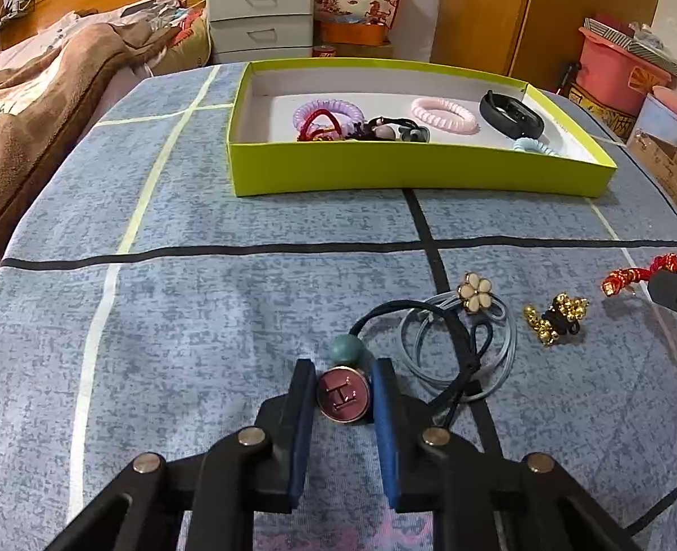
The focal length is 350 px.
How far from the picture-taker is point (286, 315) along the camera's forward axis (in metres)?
0.138

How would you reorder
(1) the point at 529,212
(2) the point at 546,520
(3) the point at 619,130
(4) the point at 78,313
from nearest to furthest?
(2) the point at 546,520
(4) the point at 78,313
(1) the point at 529,212
(3) the point at 619,130

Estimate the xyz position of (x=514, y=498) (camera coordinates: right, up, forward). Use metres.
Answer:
(0.040, -0.050, 0.059)

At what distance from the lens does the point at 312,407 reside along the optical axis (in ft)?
0.325

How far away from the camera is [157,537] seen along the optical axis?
48 mm

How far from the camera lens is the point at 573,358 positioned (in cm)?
13.1

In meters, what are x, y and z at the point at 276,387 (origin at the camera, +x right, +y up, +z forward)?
(-0.022, -0.040, 0.120)

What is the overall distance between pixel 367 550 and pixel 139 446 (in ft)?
0.281

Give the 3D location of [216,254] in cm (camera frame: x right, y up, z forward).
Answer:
(-5.7, 1.0, 15.5)

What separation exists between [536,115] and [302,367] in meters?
0.296

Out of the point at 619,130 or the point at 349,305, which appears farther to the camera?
the point at 619,130

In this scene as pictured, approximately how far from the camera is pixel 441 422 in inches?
4.45

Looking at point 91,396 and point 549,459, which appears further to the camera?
point 91,396

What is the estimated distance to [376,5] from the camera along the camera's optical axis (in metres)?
1.174

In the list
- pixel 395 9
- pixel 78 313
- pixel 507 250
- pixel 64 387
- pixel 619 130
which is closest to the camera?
pixel 64 387

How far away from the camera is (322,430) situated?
112mm

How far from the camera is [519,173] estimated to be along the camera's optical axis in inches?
7.49

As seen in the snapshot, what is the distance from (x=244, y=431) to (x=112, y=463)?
6.8cm

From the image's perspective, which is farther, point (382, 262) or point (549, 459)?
point (382, 262)

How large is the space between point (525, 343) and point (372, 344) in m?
0.069

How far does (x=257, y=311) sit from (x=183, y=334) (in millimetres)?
32

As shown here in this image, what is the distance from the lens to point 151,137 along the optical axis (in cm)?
22.2

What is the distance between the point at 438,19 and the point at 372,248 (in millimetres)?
1755
